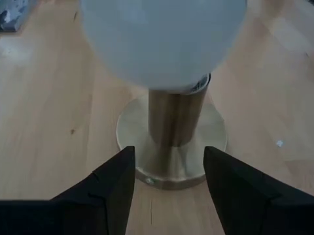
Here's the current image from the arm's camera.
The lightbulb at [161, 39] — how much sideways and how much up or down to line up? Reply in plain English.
To line the gripper up with the lightbulb at [161, 39], it should move 0.6 cm left and 5.6 cm up.
